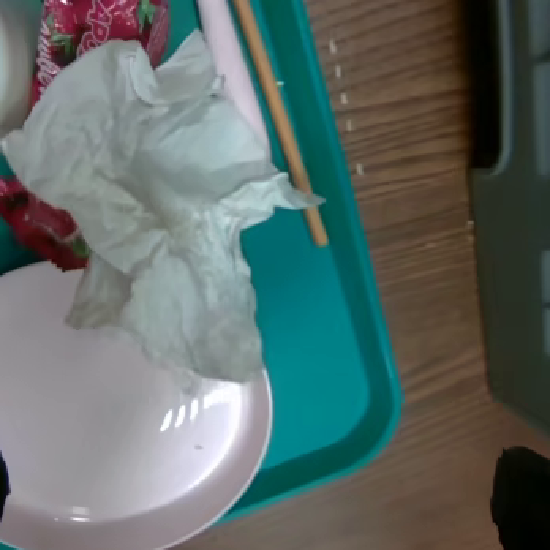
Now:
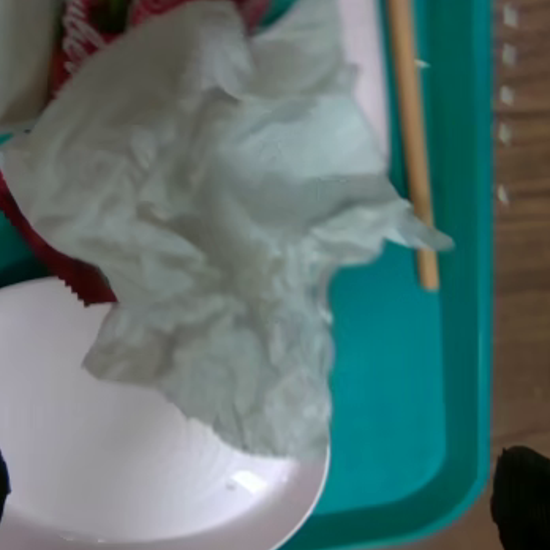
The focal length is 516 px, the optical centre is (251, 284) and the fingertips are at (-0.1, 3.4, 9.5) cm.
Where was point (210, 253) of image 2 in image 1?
[146, 204]
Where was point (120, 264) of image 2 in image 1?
[87, 210]
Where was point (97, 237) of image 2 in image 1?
[70, 192]
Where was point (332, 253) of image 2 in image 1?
[239, 216]
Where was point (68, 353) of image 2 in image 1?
[54, 320]
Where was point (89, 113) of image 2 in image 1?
[60, 112]
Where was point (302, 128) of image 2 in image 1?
[202, 129]
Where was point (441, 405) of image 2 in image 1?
[355, 346]
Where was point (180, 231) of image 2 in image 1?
[124, 186]
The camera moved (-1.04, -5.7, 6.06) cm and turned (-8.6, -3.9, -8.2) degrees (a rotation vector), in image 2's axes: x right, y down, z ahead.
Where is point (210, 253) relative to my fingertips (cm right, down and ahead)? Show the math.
Match in image 1: (146, 204)
Lens distortion: small
Corrected for the turn = (146, 204) rotated by (8.6, 3.9, 8.2) degrees = (197, 111)
Disparity in y = 111 − 253 = -142 px
Pixels from centre = 111 − 284 = -173 px
Depth = (focal length × move down − pixels from centre × move ahead) / disparity = (516 × (-5.7) − (-173) × 6.06) / (-142) = (-2941.2 − (-1048.38)) / (-142) = -1892.82 / (-142) = 13.3 cm
Right of the camera = (x − centre x) × depth / focal length = (210 − 251) × 13.3 / 516 = -1.1 cm
Down from the camera = (y − centre y) × depth / focal length = (253 − 284) × 13.3 / 516 = -0.8 cm
From the fingertips = (right, down, depth) − fingertips = (-1.1, -0.8, 13.3) − (-0.1, 3.4, 9.5) = (-1.0, -4.2, 3.8) cm
Would the fingertips close on that exact spot? no
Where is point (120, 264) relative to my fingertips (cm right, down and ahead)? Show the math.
Match in image 1: (87, 210)
Lens distortion: small
Corrected for the turn = (87, 210) rotated by (8.6, 3.9, 8.2) degrees = (138, 110)
Disparity in y = 110 − 264 = -154 px
Pixels from centre = 110 − 284 = -174 px
Depth = (focal length × move down − pixels from centre × move ahead) / disparity = (516 × (-5.7) − (-174) × 6.06) / (-154) = (-2941.2 − (-1054.44)) / (-154) = -1886.76 / (-154) = 12.3 cm
Right of the camera = (x − centre x) × depth / focal length = (120 − 251) × 12.3 / 516 = -3.1 cm
Down from the camera = (y − centre y) × depth / focal length = (264 − 284) × 12.3 / 516 = -0.5 cm
From the fingertips = (right, down, depth) − fingertips = (-3.1, -0.5, 12.3) − (-0.1, 3.4, 9.5) = (-3.0, -3.9, 2.8) cm
Would the fingertips close on that exact spot? no
